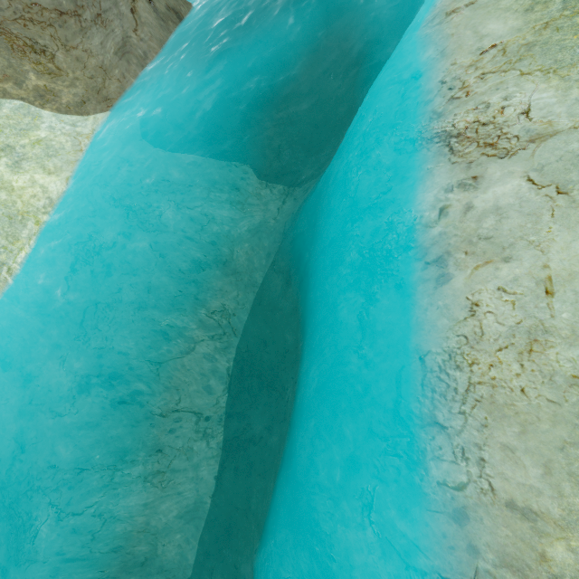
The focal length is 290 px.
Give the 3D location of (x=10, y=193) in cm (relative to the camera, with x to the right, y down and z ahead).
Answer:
(-1050, -362, 1089)

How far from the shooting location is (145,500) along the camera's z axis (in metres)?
9.78

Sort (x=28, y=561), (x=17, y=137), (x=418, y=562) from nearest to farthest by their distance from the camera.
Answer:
1. (x=418, y=562)
2. (x=28, y=561)
3. (x=17, y=137)

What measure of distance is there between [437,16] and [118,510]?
52.4 ft

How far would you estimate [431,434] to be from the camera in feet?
12.3

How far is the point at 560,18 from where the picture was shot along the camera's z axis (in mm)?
4672

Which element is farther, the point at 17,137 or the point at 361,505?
the point at 17,137

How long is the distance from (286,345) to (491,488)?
8.33 m

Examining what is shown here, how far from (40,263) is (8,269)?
3.21 ft

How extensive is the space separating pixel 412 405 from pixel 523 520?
1469 millimetres

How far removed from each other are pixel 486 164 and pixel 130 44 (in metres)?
14.7

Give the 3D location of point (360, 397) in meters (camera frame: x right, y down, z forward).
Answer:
(1.17, 1.78, 4.76)

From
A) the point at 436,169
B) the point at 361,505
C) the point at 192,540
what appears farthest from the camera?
the point at 192,540

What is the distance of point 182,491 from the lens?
1031cm

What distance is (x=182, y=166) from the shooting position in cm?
1252

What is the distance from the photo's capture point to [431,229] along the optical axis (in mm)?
4609

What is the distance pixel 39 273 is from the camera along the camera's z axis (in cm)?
1042

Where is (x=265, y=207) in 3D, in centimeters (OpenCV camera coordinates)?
(-107, -365, 1291)

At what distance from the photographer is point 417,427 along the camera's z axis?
3.90 m

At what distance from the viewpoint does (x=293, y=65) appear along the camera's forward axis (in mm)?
14820

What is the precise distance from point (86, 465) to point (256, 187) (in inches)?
482

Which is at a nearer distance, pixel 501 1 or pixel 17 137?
pixel 501 1
